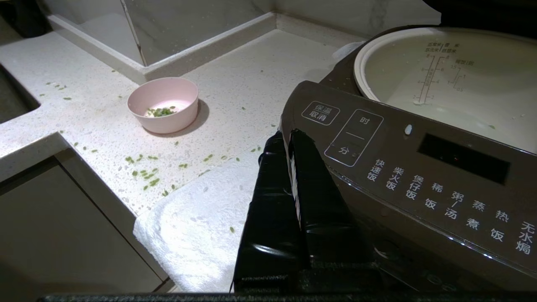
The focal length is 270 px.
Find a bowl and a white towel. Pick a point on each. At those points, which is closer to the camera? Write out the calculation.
Bowl: at (166, 92), depth ~ 50.3 cm
White towel: at (183, 233), depth ~ 32.5 cm
Comparison: 32.5 < 50.3
Closer to the camera: white towel
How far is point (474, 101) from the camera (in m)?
0.359
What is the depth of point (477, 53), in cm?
32.9
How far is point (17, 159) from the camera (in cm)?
44.4
